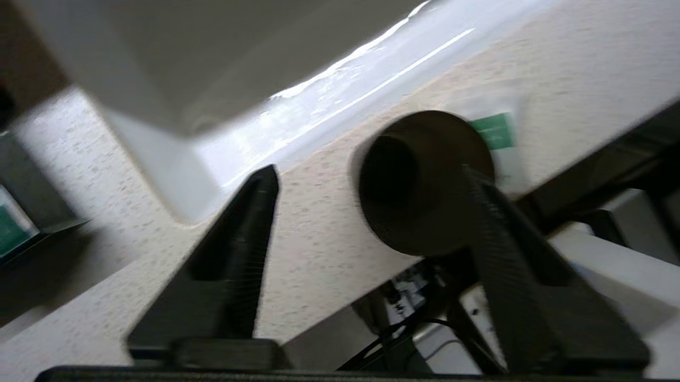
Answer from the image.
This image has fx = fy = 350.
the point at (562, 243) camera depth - 44 cm
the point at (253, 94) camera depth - 40 cm
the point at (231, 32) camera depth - 39 cm
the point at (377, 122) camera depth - 29 cm
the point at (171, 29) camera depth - 37 cm
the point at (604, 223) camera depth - 44 cm
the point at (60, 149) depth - 27 cm
